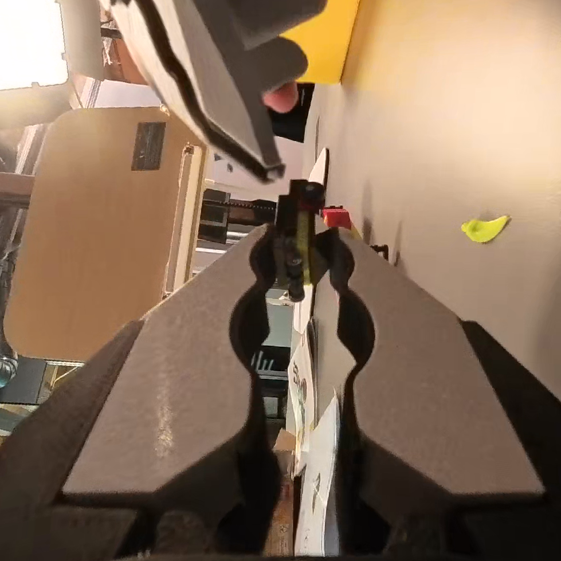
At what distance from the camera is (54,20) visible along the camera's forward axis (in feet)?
3.026

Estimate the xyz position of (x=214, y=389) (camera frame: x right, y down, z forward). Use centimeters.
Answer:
(-1.1, 1.9, 8.0)

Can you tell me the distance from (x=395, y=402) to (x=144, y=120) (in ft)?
2.077

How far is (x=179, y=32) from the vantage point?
141mm

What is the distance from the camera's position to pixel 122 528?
2.40 inches

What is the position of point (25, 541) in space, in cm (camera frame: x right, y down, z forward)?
(-3.2, 3.3, 6.0)

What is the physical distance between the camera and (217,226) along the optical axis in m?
2.579

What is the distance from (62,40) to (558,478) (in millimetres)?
1127

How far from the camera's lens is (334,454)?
1.052 ft

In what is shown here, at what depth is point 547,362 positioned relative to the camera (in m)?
0.117

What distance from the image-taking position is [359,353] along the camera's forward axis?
0.105m

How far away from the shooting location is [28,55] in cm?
90.5

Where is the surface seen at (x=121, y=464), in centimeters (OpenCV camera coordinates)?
(-2.3, 2.7, 6.9)

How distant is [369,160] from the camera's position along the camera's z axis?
0.333 metres
